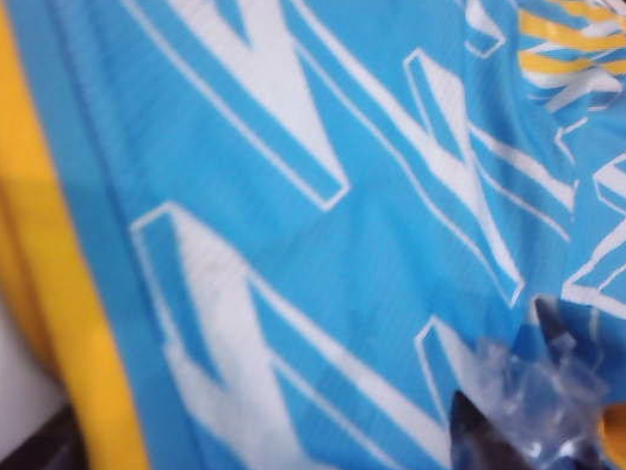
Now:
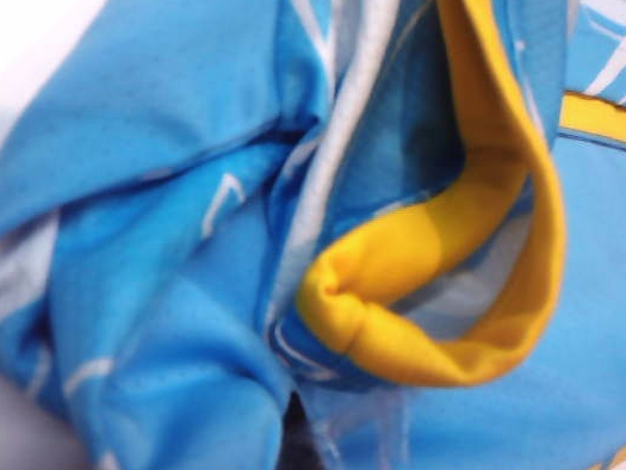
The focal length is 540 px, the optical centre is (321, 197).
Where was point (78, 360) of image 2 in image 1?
out of view
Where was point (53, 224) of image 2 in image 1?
out of view
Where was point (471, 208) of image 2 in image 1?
out of view
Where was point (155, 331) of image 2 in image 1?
out of view
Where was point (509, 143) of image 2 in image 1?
out of view
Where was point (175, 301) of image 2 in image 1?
out of view
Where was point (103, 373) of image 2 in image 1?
out of view
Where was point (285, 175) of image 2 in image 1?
out of view
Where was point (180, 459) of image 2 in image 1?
out of view
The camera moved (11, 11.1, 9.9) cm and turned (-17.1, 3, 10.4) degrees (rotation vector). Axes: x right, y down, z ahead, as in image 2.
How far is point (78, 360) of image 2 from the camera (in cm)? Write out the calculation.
In image 1: out of view, so can't triangulate
Depth ≈ 8.0 cm
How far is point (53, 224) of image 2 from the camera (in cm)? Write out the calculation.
In image 1: out of view, so can't triangulate
Depth ≈ 8.6 cm
